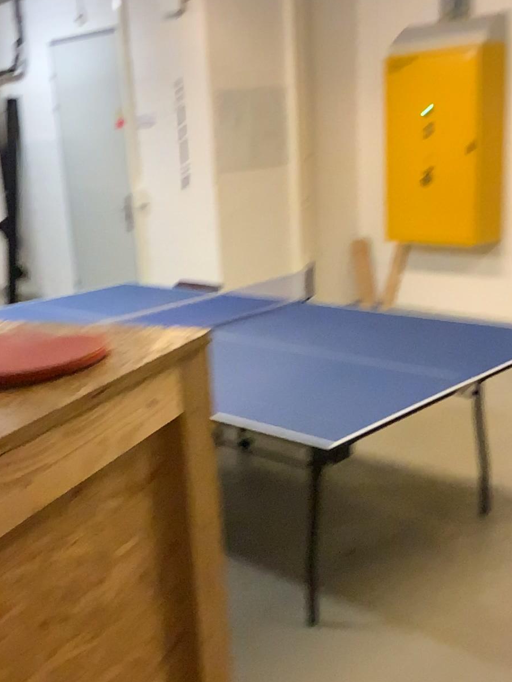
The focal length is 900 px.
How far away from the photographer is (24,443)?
667 mm

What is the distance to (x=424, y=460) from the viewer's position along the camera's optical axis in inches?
165

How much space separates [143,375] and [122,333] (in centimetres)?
7

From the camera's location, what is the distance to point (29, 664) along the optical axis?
0.71 m

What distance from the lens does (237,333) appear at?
3.48 m

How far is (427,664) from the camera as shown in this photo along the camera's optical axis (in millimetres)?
2667

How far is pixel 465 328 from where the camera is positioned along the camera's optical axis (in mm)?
3575

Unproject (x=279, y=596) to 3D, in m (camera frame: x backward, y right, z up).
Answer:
(-3.08, 0.08, -0.88)

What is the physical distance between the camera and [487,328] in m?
3.54

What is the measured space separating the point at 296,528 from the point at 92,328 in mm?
2867

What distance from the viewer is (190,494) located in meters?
0.91

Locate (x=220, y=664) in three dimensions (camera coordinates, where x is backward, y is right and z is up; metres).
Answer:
(-1.01, -0.04, -0.37)

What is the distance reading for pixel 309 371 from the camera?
10.0ft

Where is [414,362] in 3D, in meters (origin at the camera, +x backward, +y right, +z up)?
(-3.14, 0.55, -0.08)
